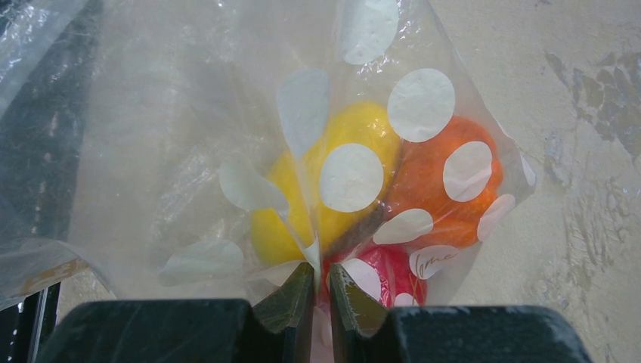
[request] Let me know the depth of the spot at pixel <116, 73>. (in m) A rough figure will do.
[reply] 0.23 m
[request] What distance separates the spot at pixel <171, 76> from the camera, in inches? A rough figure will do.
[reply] 9 in
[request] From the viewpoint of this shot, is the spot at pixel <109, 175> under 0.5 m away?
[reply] Yep
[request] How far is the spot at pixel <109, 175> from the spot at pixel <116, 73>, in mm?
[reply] 74 mm
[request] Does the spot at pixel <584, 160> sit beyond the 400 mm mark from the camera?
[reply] Nope
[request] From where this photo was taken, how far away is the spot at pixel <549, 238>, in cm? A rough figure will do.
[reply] 25 cm
